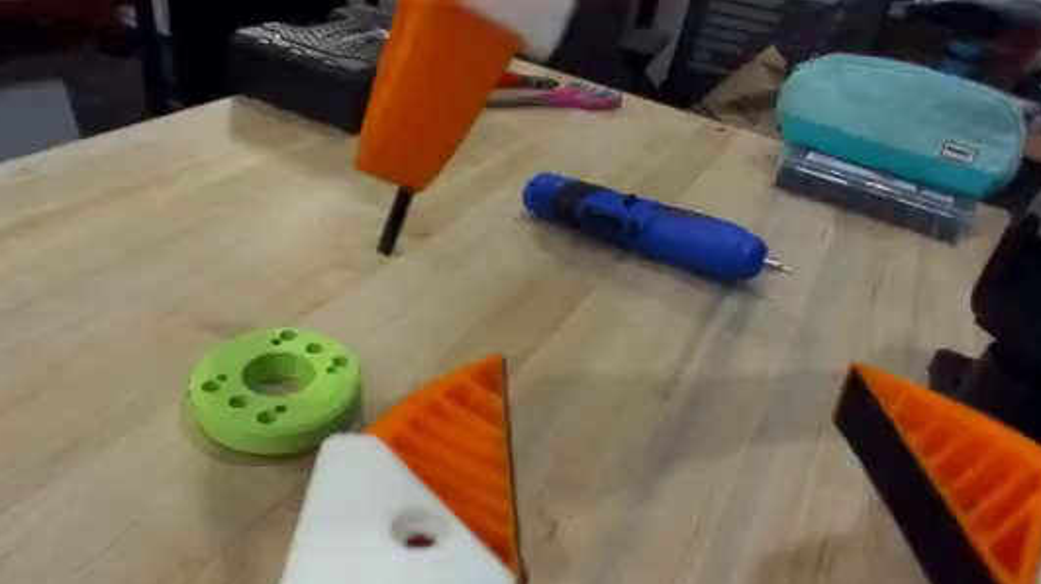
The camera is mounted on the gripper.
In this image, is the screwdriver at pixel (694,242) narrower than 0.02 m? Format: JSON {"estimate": false}
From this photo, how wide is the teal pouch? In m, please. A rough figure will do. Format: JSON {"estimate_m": 0.12}
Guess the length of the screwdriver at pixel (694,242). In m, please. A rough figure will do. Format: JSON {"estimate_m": 0.23}
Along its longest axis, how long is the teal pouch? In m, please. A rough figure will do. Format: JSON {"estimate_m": 0.24}
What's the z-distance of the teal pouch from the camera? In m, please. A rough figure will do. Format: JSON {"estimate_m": 0.73}
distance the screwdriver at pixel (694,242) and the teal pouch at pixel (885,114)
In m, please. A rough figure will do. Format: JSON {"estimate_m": 0.33}
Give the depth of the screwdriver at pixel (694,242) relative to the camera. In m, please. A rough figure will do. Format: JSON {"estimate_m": 0.56}
